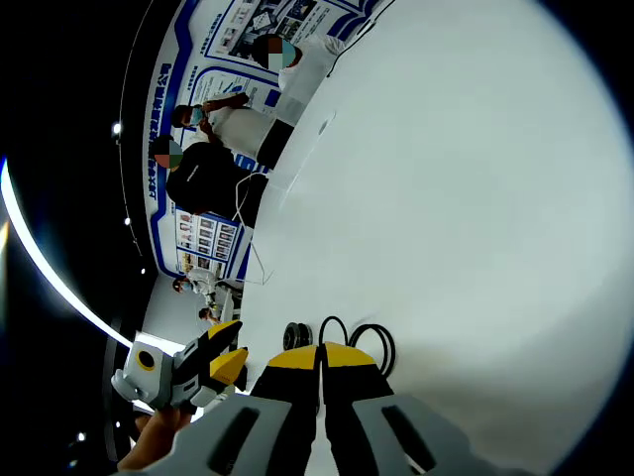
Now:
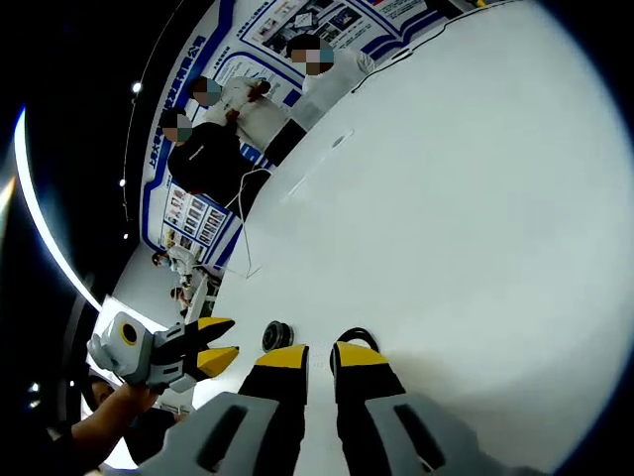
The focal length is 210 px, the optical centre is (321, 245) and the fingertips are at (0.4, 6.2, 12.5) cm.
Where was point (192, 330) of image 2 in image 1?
[204, 342]
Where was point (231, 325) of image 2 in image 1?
[239, 327]
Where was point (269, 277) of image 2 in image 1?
[283, 279]
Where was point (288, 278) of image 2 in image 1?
[298, 276]
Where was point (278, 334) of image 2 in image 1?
[296, 336]
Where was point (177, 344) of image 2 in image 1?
[193, 359]
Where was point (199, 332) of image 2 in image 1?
[210, 342]
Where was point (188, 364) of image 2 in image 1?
[203, 376]
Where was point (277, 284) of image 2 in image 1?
[290, 284]
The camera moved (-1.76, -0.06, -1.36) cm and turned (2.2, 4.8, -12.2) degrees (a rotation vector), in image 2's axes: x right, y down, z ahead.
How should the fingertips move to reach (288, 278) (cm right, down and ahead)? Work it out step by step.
In image 1: (298, 276)
Lens distortion: small
With the camera's turn undone = (298, 276) rotated by (-2.2, -4.8, 12.2) degrees = (273, 277)
Shift in x = 273 − 288 = -15 px
Pixels from centre = 273 − 321 = -48 px
Depth = (focal length × move right − pixels from centre × move ahead) / shift = (210 × (-1.76) − (-48) × (-1.36)) / (-15) = (-369.6 − 65.28) / (-15) = -434.88 / (-15) = 29.0 cm
Right of the camera = (x − centre x) × depth / focal length = (288 − 321) × 29.0 / 210 = -4.6 cm
Down from the camera = (y − centre y) × depth / focal length = (278 − 245) × 29.0 / 210 = 4.6 cm
From the fingertips = (right, down, depth) − fingertips = (-4.6, 4.6, 29.0) − (0.4, 6.2, 12.5) = (-5.0, -1.6, 16.5) cm
Is that point where the fingertips would close? no
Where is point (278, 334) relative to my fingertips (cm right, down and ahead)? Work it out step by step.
In image 1: (296, 336)
Lens distortion: small
With the camera's turn undone = (296, 336) rotated by (-2.2, -4.8, 12.2) degrees = (257, 338)
Shift in x = 257 − 278 = -21 px
Pixels from centre = 257 − 321 = -64 px
Depth = (focal length × move right − pixels from centre × move ahead) / shift = (210 × (-1.76) − (-64) × (-1.36)) / (-21) = (-369.6 − 87.04) / (-21) = -456.64 / (-21) = 21.7 cm
Right of the camera ≈ -4.8 cm
Down from the camera ≈ 9.9 cm
From the fingertips = (right, down, depth) − fingertips = (-4.8, 9.9, 21.7) − (0.4, 6.2, 12.5) = (-5.2, 3.7, 9.2) cm
Is that point where the fingertips would close? no
